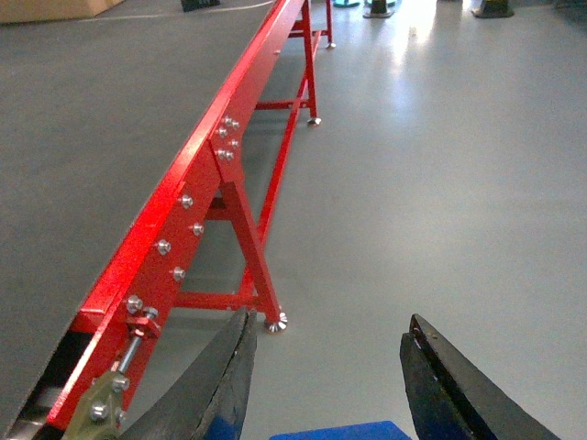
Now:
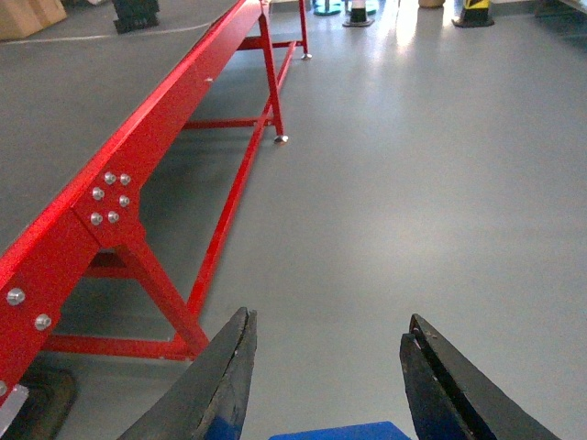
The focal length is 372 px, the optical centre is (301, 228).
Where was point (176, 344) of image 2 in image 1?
[242, 295]
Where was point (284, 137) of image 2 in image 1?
[317, 120]
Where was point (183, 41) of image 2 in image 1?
[253, 16]
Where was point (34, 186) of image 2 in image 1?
[172, 123]
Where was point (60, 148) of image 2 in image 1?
[181, 97]
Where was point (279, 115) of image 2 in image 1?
[314, 97]
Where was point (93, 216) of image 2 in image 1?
[219, 151]
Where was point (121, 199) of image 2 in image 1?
[233, 142]
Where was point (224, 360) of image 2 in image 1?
on the gripper
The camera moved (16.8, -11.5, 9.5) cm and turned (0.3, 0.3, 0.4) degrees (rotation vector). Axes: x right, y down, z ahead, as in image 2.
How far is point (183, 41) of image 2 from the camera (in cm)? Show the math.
Same point in image 1: (253, 16)
Lens distortion: small
Corrected for the turn = (253, 16) rotated by (-0.3, -0.3, -0.4) degrees = (250, 19)
Parallax in x = 250 - 183 = 67 px
Pixels from centre = 250 - 301 = -51 px
Depth = (focal length * move right - pixels from centre * move ahead) / parallax = (372 * 16.8 - (-51) * 9.5) / 67 = (6249.6 - (-484.5)) / 67 = 6734.1 / 67 = 100.5 cm
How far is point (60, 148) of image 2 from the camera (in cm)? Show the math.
Same point in image 1: (181, 97)
Lens distortion: small
Corrected for the turn = (181, 97) rotated by (-0.3, -0.3, -0.4) degrees = (178, 100)
Parallax in x = 178 - 60 = 118 px
Pixels from centre = 178 - 301 = -123 px
Depth = (focal length * move right - pixels from centre * move ahead) / parallax = (372 * 16.8 - (-123) * 9.5) / 118 = (6249.6 - (-1168.5)) / 118 = 7418.1 / 118 = 62.9 cm
